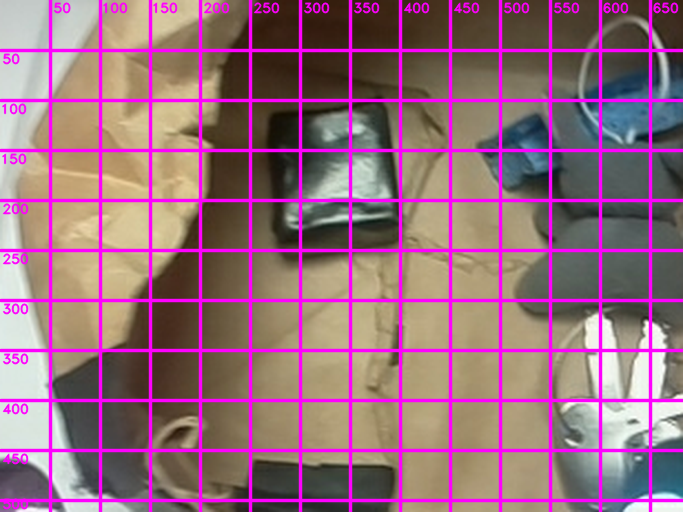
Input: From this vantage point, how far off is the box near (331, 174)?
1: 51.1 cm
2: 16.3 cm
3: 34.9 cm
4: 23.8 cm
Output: 4
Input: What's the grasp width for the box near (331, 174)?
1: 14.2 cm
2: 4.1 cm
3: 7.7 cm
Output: 2
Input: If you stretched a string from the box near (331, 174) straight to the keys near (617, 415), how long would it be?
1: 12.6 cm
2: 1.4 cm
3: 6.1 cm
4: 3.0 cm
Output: 1
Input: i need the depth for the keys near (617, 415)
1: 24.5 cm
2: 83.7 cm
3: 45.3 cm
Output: 1
